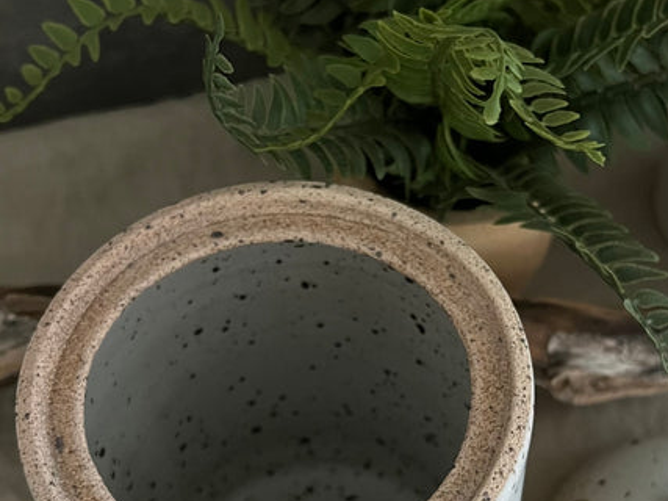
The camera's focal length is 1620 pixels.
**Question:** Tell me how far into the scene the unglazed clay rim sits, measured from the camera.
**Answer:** 405 millimetres

